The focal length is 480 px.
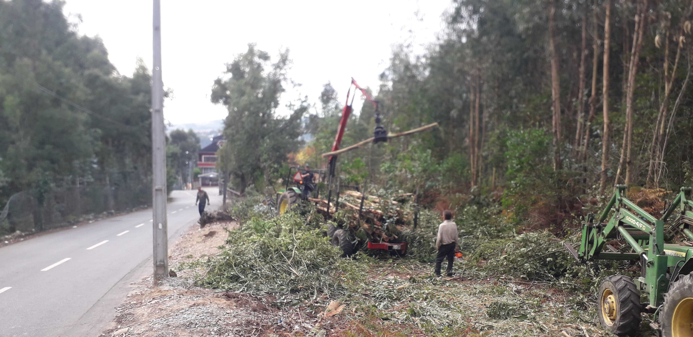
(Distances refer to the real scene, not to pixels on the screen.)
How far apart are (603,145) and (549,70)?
7925 mm

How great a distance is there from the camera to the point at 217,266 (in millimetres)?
8766

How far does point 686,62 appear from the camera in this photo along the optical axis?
12.1 m

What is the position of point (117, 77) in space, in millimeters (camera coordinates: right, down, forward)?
(-17192, -6792, 35969)

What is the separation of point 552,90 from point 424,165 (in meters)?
6.96

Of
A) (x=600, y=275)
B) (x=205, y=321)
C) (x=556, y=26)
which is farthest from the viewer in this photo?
(x=556, y=26)

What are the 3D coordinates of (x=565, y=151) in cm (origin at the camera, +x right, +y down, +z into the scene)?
(718, -55, 1571)

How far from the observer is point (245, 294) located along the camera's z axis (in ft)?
24.8

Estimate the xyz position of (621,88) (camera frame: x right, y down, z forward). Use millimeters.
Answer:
(9577, -2788, 16719)

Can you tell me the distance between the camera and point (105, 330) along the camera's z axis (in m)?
6.19

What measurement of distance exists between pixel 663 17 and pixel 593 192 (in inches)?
186

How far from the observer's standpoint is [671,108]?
464 inches

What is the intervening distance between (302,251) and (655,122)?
391 inches

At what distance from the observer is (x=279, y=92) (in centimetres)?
3347

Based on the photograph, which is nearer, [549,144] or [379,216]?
[379,216]

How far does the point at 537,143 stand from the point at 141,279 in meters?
12.5

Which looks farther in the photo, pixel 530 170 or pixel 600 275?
pixel 530 170

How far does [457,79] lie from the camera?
26.1 m

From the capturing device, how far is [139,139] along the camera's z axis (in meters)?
38.8

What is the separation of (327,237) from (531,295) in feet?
12.5

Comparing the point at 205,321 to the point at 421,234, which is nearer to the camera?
the point at 205,321

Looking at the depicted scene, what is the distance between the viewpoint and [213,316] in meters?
6.11

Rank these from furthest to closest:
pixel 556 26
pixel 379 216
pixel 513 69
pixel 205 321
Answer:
pixel 513 69, pixel 556 26, pixel 379 216, pixel 205 321
